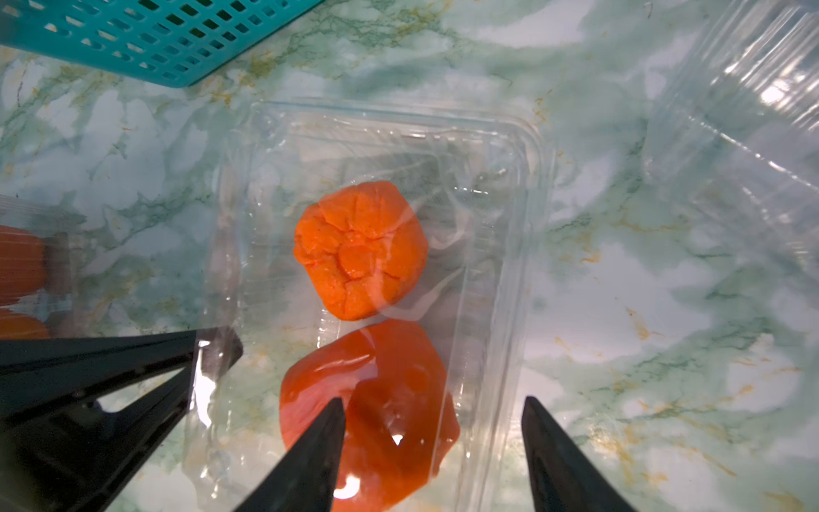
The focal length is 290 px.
Which way should I slide the picture under the crop box to centre the teal basket near [160, 41], right or left? Format: JSON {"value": "right"}
Which way must the camera pan, right or left, for the teal basket near [160, 41] to arrive at the middle of the frame? Format: JSON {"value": "left"}
